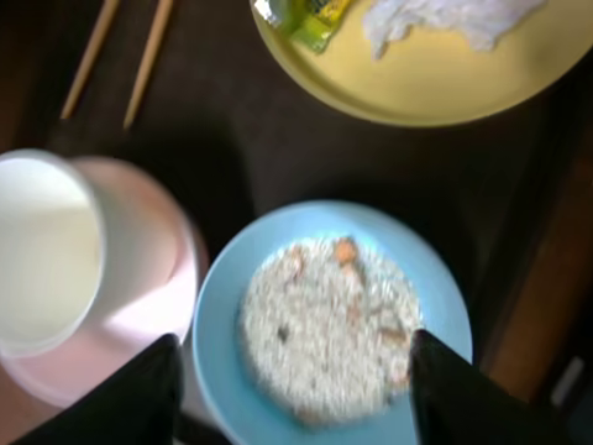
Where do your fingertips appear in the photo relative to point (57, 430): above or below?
Above.
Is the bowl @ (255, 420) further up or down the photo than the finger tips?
Down.
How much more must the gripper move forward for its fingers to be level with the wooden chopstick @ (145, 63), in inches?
Approximately 7.4 inches.
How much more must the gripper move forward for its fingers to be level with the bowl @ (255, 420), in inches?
Approximately 2.4 inches.
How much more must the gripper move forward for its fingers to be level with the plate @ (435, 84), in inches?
Approximately 5.9 inches.
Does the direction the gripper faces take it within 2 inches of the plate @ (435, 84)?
No.
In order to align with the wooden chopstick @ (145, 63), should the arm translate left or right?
Left.
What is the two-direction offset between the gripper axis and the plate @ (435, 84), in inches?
Right: 3.0 inches, up: 1.9 inches.
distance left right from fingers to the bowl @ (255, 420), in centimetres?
Left: 1.6 centimetres.
